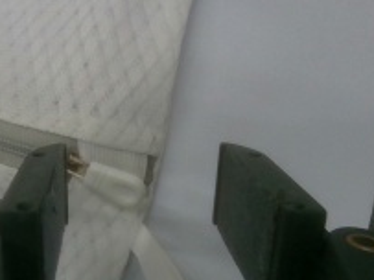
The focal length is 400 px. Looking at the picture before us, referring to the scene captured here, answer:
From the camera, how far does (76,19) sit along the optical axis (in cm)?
16.2

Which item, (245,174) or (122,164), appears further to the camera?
(122,164)

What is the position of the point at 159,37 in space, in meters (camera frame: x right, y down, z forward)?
(-0.011, -0.040, 0.159)

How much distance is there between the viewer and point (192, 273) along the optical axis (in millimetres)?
153

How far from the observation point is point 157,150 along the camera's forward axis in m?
0.15

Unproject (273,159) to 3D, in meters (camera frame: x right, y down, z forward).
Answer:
(0.031, 0.007, 0.157)

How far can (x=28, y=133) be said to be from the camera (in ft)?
0.50

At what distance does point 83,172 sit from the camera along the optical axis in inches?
5.92

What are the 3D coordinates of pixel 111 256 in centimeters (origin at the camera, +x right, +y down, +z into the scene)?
(-2.9, 4.5, 15.1)

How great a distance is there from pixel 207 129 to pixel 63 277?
0.261 feet

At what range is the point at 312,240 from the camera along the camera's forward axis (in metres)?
0.08

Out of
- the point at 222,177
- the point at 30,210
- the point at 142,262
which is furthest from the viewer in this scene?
the point at 142,262

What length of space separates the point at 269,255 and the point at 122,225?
3.39 inches

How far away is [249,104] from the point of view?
16.0 cm

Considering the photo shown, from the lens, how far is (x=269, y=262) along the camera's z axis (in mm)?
77

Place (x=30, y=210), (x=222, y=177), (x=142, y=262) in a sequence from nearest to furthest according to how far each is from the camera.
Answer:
(x=30, y=210) < (x=222, y=177) < (x=142, y=262)

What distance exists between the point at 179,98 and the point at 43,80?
0.183ft

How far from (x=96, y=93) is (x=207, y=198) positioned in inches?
2.32

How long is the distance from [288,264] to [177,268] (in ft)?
0.27

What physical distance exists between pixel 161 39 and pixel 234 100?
37 millimetres

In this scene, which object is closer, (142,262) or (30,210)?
(30,210)

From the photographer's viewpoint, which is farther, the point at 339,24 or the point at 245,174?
the point at 339,24

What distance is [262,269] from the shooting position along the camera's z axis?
80 mm
